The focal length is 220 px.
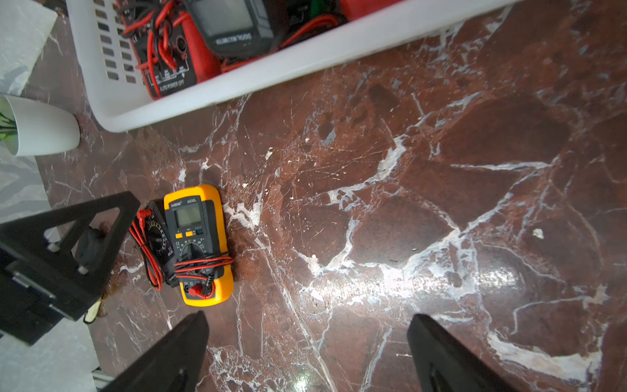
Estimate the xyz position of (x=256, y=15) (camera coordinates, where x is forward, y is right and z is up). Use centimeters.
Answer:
(12.5, -2.8, 9.6)

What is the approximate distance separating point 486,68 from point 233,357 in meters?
0.434

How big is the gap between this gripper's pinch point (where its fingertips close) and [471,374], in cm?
5.7

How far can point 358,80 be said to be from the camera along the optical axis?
0.658 ft

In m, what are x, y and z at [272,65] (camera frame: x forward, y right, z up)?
(0.118, -0.018, 0.066)

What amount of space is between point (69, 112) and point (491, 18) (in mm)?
689

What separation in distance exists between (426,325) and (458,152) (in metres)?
0.143

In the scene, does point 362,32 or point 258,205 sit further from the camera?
point 258,205

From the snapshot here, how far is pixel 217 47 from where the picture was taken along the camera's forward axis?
156 mm

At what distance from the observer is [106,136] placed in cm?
40.4

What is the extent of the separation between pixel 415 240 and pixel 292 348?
0.662 ft

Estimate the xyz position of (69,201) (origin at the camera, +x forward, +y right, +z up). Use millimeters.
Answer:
(518, -557, -9)

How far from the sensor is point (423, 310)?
0.204 meters

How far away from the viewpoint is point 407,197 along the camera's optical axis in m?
0.196

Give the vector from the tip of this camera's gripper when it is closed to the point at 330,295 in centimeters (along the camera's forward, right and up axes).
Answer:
(15.0, 2.7, -5.1)

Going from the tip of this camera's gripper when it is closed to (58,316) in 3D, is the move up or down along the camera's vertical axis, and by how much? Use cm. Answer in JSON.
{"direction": "down", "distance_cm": 2.5}

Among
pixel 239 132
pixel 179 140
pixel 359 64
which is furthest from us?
pixel 179 140

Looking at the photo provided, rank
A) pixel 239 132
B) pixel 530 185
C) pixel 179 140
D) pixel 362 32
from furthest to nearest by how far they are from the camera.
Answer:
pixel 179 140
pixel 239 132
pixel 530 185
pixel 362 32

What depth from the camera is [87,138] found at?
0.437 metres

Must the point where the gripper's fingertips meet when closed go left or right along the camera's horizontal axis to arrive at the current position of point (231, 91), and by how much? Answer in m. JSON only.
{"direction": "left", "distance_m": 0.046}

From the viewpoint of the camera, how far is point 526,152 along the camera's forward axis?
158 millimetres

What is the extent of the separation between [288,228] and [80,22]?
10.36 inches

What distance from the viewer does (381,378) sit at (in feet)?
0.762

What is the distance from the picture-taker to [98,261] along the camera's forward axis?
16.2 centimetres

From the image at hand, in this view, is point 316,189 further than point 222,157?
No

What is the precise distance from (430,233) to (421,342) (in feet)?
0.415

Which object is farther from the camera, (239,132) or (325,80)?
(239,132)
